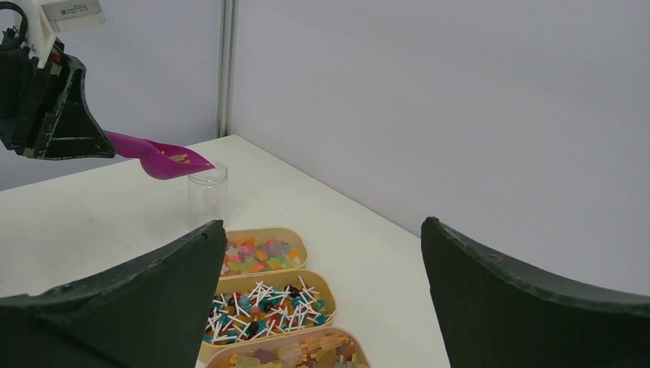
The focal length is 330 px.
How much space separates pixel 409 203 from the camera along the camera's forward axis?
0.706 m

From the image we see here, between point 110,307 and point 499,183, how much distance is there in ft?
2.054

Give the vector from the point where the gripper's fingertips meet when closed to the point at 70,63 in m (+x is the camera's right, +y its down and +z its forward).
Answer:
(-0.221, -0.126, 0.136)

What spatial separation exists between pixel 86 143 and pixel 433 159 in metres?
0.549

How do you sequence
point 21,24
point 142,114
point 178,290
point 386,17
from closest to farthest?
point 178,290 < point 21,24 < point 386,17 < point 142,114

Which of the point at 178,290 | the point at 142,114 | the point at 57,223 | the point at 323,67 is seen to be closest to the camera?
the point at 178,290

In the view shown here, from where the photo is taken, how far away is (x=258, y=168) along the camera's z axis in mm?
825

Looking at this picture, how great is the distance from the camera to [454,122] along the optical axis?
0.599 m

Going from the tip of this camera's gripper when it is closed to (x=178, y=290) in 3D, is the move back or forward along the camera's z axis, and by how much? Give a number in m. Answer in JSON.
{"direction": "back", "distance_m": 0.050}

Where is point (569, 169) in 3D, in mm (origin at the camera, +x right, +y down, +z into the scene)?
(384, -27, 516)

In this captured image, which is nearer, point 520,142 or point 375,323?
point 375,323

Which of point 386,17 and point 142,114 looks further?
point 142,114

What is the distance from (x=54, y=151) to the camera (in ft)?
1.046

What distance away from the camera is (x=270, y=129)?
0.887 metres

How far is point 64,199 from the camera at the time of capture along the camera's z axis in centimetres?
58.9

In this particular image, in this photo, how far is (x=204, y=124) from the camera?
3.075 feet

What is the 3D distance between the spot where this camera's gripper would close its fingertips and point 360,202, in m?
0.639

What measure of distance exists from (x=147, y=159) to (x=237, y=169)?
1.255ft

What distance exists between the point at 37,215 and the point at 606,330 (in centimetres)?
71.7

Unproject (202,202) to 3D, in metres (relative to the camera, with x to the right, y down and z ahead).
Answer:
(-0.205, 0.025, 0.550)

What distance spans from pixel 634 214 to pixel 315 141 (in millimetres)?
598

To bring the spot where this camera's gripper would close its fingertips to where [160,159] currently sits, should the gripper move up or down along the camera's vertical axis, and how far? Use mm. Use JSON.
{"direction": "up", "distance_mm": 53}

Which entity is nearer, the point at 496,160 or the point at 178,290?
the point at 178,290

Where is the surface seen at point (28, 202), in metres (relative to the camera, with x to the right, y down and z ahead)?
(-0.513, 0.026, 0.566)

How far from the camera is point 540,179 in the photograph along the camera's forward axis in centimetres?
54.4

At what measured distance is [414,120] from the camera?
2.113 feet

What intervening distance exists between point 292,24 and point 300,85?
5.18 inches
